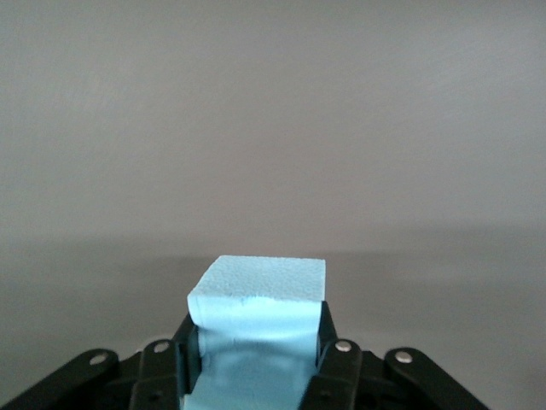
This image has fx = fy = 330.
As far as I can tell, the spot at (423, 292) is 31.1 cm from the camera.
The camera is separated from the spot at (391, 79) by 28.3 cm.
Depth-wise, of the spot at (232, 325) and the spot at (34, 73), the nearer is the spot at (232, 325).
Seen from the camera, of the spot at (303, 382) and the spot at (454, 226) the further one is the spot at (454, 226).
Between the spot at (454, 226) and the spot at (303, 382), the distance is 23.5 cm.
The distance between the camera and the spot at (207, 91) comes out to 28.5 cm.
